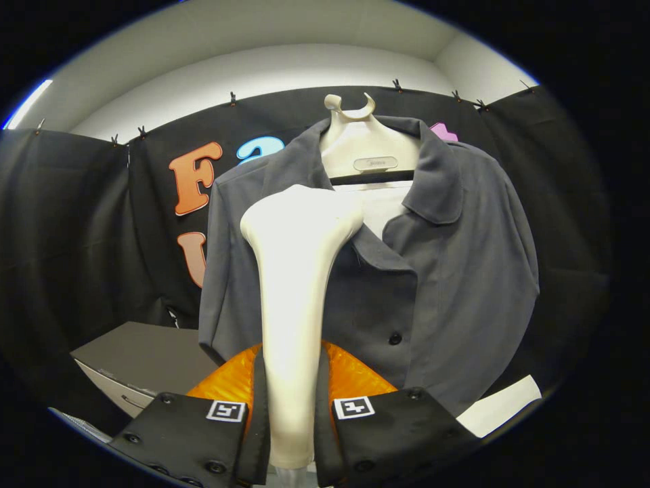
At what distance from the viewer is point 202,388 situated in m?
0.068

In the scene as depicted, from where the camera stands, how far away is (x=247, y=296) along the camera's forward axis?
21.8 centimetres

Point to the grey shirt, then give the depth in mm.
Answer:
[460, 271], 209 mm

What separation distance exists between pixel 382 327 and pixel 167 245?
1.083 m

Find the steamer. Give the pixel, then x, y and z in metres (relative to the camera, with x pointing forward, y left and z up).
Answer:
[295,271], at (0.123, 0.017, -0.018)

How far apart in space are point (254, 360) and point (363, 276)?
0.451 feet

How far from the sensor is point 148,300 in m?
0.844

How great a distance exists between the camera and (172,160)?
2.579 feet

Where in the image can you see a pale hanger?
(355, 146)

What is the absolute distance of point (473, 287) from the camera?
0.211 m

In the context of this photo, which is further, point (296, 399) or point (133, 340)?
point (133, 340)

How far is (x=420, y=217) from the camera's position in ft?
0.697

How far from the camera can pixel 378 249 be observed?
0.659 feet

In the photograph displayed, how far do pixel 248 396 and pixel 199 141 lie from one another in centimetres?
110.1

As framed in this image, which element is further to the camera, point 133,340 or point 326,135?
point 133,340

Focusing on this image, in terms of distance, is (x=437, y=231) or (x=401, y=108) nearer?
(x=437, y=231)

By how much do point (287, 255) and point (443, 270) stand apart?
17.5 centimetres

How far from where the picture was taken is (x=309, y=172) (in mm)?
214

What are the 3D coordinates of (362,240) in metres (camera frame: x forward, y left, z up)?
(0.202, -0.035, 0.004)

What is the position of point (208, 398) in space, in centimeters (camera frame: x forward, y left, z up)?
(6.1, 4.7, -7.9)
